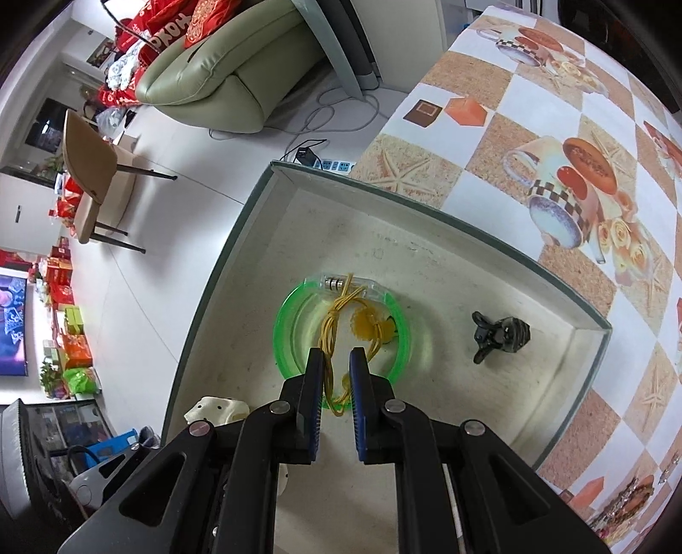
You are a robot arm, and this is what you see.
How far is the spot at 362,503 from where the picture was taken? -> 134 mm
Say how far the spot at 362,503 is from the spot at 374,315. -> 131 mm
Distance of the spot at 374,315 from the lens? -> 139 mm
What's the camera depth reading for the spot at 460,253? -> 129 mm
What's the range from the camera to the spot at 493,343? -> 109 mm
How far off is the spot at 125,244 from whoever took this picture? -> 1098 mm
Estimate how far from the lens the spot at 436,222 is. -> 115 mm
